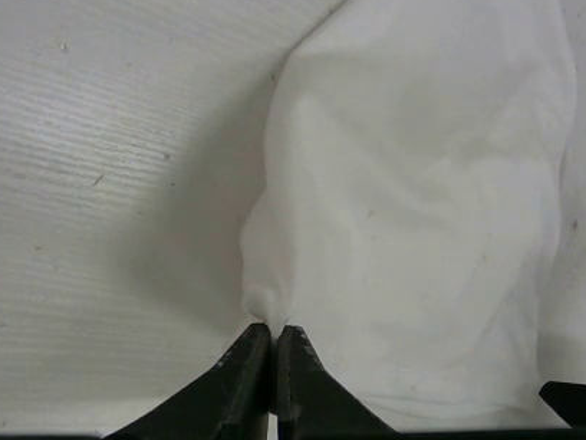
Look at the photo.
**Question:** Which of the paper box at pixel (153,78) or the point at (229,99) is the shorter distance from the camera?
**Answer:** I can't see the paper box here.

